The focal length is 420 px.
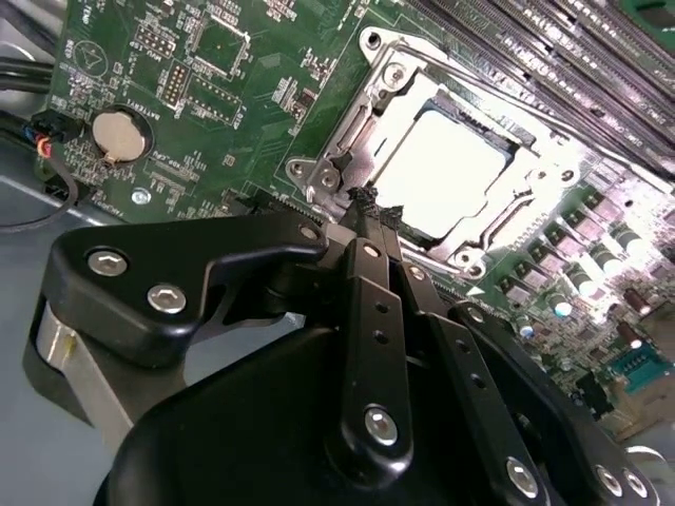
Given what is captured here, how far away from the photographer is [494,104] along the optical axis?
0.499 feet

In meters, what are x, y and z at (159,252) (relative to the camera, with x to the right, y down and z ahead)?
(-0.034, 0.000, 0.081)

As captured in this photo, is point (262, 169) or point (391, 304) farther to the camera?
point (262, 169)

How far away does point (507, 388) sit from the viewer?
3.90 inches

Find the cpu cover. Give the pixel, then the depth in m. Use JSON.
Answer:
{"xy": [527, 196], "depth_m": 0.168}

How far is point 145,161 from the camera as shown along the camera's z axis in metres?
0.17

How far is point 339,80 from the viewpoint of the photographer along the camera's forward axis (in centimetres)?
15.2

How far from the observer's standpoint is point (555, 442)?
86mm

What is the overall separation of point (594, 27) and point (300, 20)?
0.322 ft

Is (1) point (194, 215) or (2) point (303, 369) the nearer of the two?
(2) point (303, 369)

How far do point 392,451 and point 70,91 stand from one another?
0.566ft

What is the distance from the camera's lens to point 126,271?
0.07m

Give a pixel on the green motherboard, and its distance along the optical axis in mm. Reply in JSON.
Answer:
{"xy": [211, 95], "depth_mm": 157}

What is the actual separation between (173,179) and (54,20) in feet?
0.24

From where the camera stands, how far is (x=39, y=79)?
0.17m

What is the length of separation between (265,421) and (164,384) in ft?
0.06

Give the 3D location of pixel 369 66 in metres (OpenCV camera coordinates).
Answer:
(0.012, -0.066, 0.149)

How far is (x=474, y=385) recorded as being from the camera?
0.08 metres
